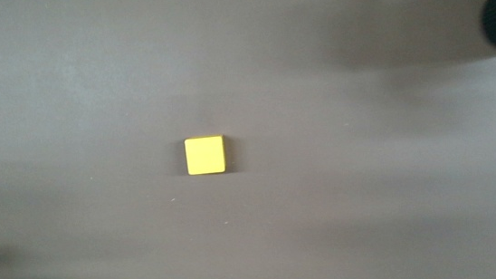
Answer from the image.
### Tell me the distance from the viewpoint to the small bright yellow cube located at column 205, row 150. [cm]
Close to 48.3 cm.

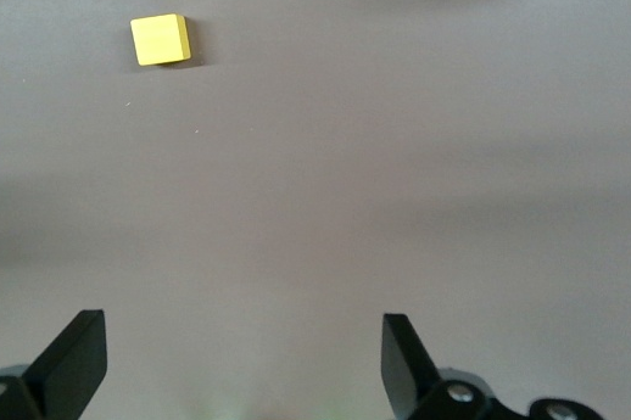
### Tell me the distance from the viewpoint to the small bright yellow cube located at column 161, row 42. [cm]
Close to 51.1 cm.

